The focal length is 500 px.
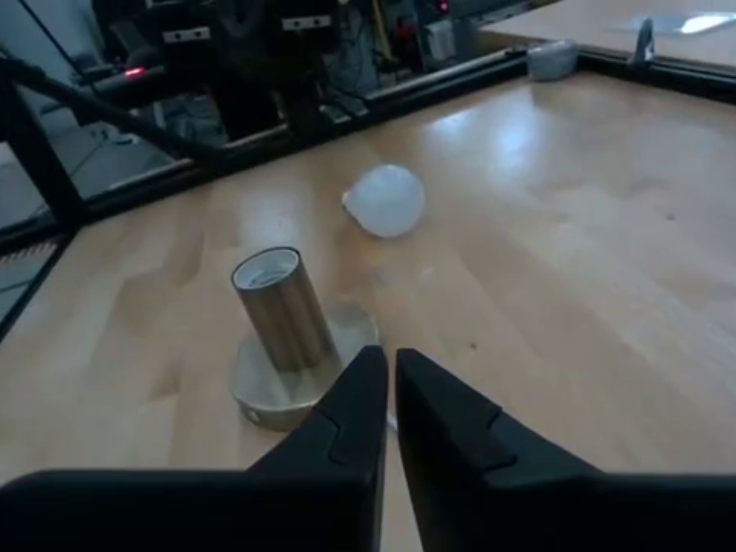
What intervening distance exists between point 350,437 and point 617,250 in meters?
0.33

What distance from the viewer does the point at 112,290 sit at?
497mm

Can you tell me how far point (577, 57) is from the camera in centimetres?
66.4

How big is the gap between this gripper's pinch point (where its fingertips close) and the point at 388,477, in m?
0.16

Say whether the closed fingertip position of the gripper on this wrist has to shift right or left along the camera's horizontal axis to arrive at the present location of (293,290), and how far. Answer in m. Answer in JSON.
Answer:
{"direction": "left", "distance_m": 0.045}

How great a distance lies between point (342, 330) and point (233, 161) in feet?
1.54

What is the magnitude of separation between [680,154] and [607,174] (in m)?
0.06

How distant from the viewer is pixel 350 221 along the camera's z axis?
0.48 meters

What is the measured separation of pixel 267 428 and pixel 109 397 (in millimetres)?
144

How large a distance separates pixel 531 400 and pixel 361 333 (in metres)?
0.11

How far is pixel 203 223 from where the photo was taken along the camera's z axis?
1.919 feet

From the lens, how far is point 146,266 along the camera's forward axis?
52.5 cm

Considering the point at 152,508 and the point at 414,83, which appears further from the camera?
the point at 414,83

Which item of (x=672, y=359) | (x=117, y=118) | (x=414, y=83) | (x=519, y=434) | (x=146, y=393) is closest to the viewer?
(x=519, y=434)

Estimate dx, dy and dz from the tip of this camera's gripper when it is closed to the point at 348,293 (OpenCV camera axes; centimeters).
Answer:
(-1.9, -0.6, 27.2)

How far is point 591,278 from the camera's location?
32.6cm

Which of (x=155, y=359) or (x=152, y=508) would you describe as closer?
(x=152, y=508)

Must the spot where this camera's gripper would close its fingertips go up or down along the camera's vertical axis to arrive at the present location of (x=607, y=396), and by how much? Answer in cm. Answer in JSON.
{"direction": "down", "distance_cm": 4.0}

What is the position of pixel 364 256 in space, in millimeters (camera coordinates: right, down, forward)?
(-4, -16, 421)

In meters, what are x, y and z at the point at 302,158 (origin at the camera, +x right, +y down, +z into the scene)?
(-0.091, -0.162, 0.684)

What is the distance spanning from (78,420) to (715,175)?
1.636ft

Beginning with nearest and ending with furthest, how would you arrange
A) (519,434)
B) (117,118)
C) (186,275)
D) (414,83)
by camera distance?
(519,434)
(186,275)
(117,118)
(414,83)

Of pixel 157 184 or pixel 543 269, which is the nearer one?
pixel 543 269

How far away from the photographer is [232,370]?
0.31 meters

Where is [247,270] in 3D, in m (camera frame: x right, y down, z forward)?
(-0.070, -0.003, 0.284)

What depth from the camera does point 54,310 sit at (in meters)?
0.49

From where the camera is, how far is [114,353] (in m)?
0.40
